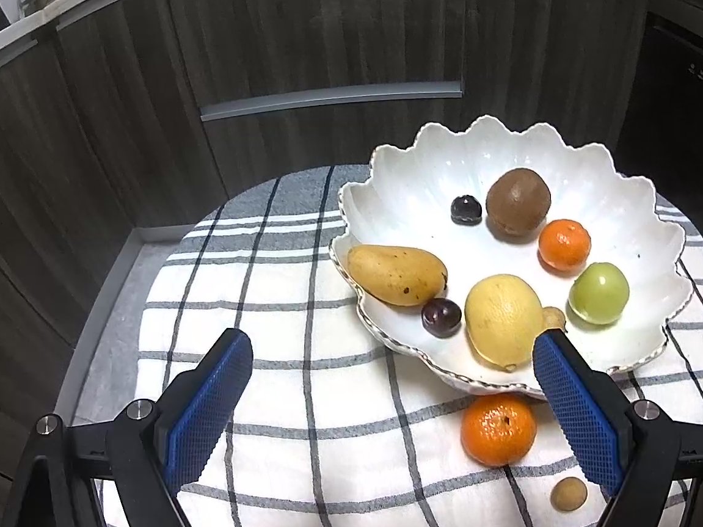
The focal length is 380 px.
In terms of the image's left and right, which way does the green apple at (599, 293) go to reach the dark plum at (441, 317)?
left
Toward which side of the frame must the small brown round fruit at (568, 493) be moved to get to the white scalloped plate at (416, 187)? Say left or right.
left
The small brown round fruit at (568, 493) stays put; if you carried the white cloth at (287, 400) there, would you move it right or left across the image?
right
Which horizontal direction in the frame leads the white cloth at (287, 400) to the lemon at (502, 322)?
right
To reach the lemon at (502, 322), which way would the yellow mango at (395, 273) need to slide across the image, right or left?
right
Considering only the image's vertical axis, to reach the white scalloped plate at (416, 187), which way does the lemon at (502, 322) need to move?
up
